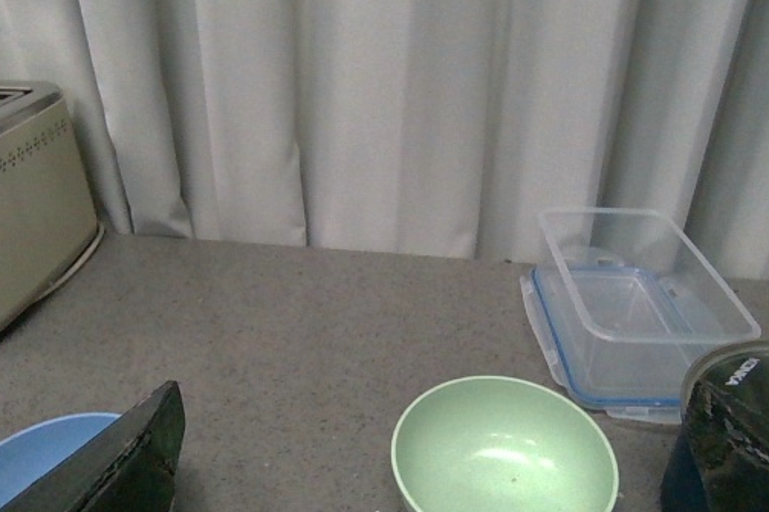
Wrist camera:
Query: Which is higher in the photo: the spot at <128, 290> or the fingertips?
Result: the spot at <128, 290>
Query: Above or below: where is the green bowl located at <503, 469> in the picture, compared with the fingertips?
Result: below
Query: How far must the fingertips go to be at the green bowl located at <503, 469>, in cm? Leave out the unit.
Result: 34.8
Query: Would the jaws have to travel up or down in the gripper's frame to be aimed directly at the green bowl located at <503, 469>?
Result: down
